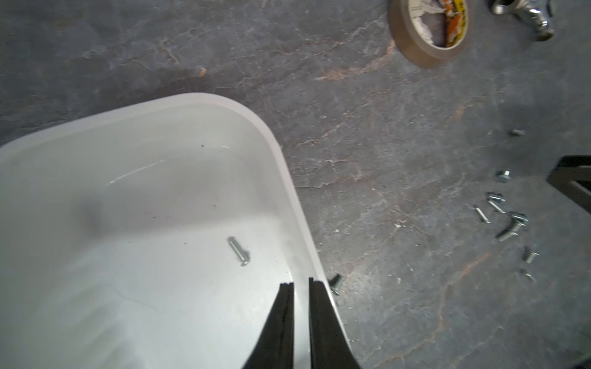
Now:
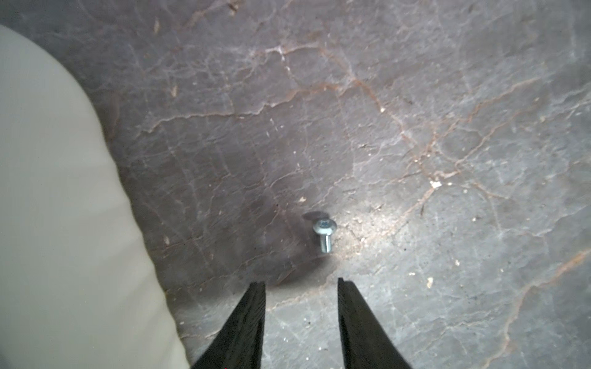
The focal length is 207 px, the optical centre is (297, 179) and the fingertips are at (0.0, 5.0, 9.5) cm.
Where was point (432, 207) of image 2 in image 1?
[397, 238]
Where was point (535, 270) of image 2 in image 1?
[448, 275]
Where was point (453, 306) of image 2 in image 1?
[412, 296]
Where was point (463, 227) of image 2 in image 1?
[412, 249]
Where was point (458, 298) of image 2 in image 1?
[413, 291]
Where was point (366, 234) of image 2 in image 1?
[366, 251]
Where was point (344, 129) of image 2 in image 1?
[357, 196]
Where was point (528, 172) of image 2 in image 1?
[437, 222]
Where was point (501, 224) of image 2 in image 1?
[429, 248]
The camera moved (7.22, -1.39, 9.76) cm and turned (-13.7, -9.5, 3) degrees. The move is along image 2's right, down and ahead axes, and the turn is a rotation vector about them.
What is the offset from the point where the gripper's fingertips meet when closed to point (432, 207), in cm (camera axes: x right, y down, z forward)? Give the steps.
In image 1: (397, 238)
Lens distortion: small, but non-square pixels can throw off triangulation
Depth by eye ≈ 11.1 cm
Right of the camera = (x - centre x) * depth / focal length = (432 - 297) * 11.1 / 207 = 7.2 cm
Down from the camera = (y - centre y) * depth / focal length = (207 - 179) * 11.1 / 207 = 1.5 cm
From the fingertips = (right, down, depth) - fingertips = (7.2, 1.5, 11.1) - (0.0, 5.0, 9.5) = (7.2, -3.5, 1.6) cm
Between the fingers? no
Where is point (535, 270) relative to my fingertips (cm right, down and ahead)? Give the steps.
In image 1: (448, 275)
Lens distortion: small, but non-square pixels can throw off triangulation
Depth by eye ≈ 12.4 cm
Right of the camera ≈ 14.3 cm
Down from the camera ≈ 5.1 cm
From the fingertips = (right, down, depth) - fingertips = (14.3, 5.1, 12.4) - (0.0, 5.0, 9.5) = (14.3, 0.1, 2.9) cm
Between the fingers? no
